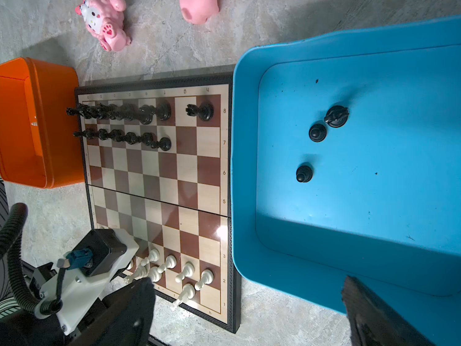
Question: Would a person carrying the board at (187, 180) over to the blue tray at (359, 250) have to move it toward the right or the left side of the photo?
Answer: right

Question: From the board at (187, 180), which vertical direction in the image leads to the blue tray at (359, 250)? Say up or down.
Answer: down

